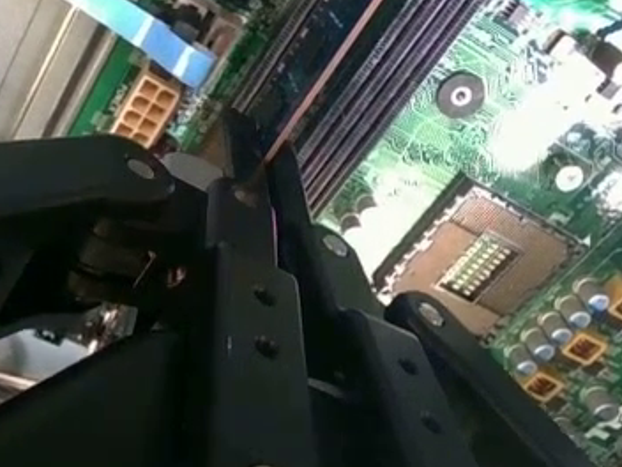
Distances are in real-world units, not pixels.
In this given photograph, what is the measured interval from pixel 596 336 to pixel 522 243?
41 millimetres

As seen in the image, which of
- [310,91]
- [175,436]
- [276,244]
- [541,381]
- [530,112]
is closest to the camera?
[175,436]

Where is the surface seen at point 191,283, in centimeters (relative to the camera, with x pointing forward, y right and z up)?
(10.2, -1.8, -0.7)

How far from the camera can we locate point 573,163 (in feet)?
0.636

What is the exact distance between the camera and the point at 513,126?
0.609 feet

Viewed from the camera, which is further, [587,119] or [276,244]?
[587,119]

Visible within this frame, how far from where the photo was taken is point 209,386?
74mm

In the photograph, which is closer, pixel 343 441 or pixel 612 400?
pixel 343 441

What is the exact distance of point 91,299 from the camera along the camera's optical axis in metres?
0.106

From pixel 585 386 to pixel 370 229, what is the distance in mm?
97

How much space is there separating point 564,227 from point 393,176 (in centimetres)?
5.3

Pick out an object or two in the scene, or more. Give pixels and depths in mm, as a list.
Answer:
- motherboard (575, 108): 185 mm

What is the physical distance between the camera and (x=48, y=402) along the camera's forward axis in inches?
2.75

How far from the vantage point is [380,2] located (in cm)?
15.6

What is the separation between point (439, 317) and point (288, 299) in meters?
0.037

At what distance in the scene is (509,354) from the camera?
9.00 inches

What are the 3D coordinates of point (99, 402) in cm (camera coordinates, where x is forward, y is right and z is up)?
(7.3, -2.2, -1.8)

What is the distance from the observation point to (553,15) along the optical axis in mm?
170
